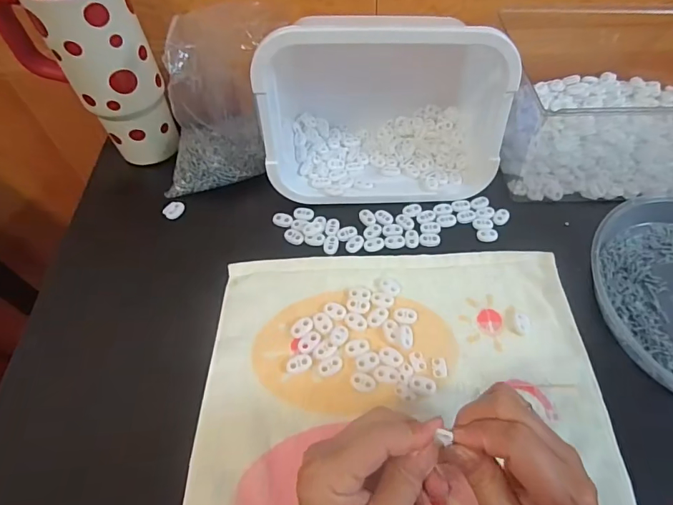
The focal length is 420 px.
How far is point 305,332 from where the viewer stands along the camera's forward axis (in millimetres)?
400

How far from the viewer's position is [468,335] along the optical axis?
0.393m

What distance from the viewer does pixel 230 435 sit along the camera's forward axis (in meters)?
0.358

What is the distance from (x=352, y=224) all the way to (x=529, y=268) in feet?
0.634

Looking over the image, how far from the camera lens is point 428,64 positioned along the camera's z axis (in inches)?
19.91

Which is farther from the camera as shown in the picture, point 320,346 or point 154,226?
point 154,226

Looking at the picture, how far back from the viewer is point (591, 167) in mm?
476

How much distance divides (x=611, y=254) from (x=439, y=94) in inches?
10.93

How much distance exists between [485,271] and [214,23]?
1.210ft

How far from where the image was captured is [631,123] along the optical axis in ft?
1.595

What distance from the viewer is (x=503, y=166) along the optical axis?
0.507 m

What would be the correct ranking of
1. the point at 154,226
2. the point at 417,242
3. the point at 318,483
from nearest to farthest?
the point at 318,483
the point at 417,242
the point at 154,226

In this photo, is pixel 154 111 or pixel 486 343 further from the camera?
pixel 154 111

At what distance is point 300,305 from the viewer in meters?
0.419

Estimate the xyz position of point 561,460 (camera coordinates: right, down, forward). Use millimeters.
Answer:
(129, 118, 242)

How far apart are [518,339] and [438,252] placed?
4.63 inches

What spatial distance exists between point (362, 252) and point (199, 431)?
21.6 cm

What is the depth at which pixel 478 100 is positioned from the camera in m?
0.458

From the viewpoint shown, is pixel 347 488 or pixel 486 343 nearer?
pixel 347 488

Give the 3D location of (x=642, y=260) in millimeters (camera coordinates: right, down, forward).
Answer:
(327, 8, 424)

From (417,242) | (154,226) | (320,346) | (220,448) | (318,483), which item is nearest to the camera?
(318,483)

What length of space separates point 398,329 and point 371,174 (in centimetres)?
19.5

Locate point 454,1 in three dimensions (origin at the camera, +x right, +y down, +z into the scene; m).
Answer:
(0.142, -0.301, 0.474)
